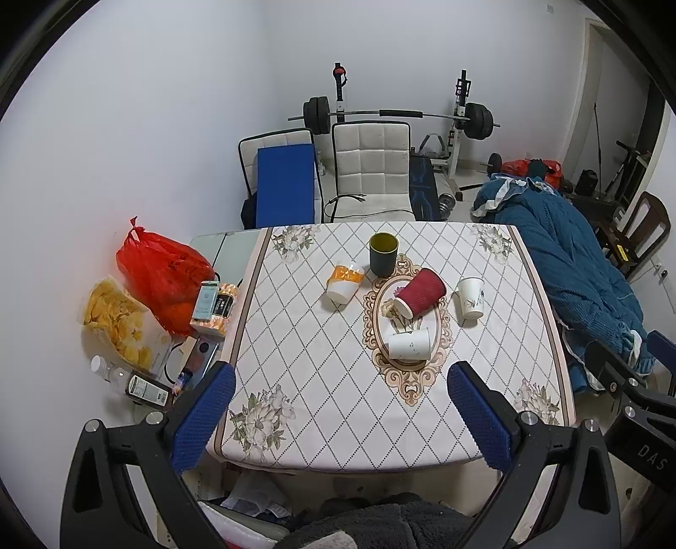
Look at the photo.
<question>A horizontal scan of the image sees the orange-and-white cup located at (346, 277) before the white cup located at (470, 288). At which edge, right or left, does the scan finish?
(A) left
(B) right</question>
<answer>(B)</answer>
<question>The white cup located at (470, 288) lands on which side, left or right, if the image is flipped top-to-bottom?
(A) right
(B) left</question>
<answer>(A)</answer>
